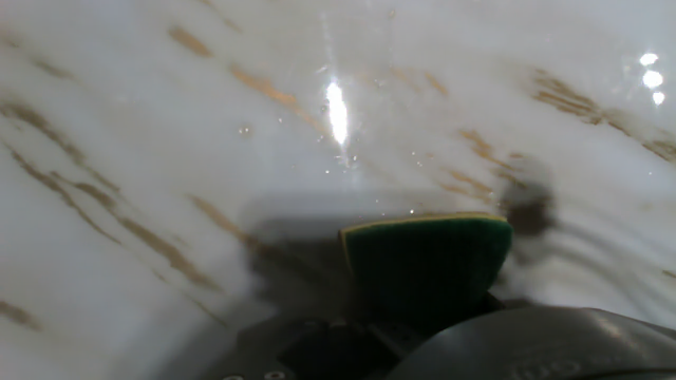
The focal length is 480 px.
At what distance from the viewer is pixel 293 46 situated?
0.681 ft

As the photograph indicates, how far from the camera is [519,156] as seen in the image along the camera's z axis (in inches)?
8.54

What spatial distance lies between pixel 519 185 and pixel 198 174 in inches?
5.63

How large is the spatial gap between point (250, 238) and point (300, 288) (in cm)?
3.1

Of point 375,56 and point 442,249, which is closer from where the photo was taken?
point 442,249

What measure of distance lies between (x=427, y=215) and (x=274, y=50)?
0.099 m

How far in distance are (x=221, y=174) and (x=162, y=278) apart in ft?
0.168

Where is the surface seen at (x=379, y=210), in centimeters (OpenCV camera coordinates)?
(1.6, 0.8, 21.3)

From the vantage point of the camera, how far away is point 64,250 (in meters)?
0.203

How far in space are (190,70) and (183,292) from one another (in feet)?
0.315

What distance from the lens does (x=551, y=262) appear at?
220mm

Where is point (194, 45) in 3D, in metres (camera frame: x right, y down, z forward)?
(-0.064, -0.062, 0.204)

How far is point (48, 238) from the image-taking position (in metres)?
0.203

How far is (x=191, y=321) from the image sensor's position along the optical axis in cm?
20.8

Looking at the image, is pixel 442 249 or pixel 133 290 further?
pixel 133 290

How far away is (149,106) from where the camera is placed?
0.669 feet

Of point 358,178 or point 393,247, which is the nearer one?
point 393,247

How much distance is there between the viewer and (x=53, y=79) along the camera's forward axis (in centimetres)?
20.0

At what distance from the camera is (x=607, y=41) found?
0.218 meters

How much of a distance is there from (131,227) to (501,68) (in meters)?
0.176

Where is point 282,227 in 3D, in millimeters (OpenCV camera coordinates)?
(-27, 16, 210)
